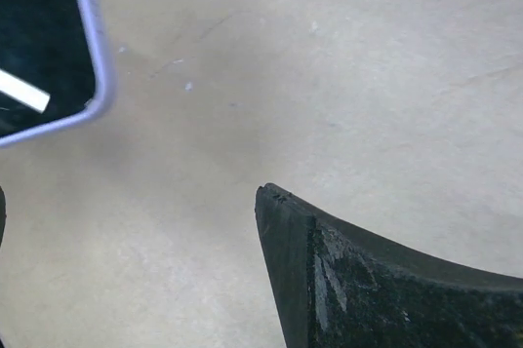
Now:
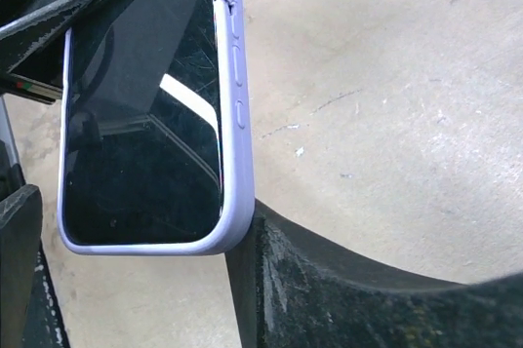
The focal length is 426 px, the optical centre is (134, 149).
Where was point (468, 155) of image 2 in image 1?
[343, 64]
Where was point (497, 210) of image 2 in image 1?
[372, 115]
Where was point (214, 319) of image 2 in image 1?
[131, 274]
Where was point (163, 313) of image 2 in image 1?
[82, 279]
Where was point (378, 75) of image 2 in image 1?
out of view
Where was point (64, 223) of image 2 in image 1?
moved
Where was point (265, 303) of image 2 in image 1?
on the gripper
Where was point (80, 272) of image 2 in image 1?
out of view
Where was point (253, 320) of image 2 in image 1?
on the gripper
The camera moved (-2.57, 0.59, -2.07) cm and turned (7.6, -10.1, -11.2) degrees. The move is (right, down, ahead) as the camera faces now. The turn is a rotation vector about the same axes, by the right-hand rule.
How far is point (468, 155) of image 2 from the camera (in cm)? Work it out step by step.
Match in image 1: (343, 64)
Lens distortion: too large to triangulate
Depth ≈ 22.1 cm
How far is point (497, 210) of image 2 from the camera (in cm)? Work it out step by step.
Match in image 1: (372, 115)
Lens distortion: too large to triangulate
Depth ≈ 20.3 cm
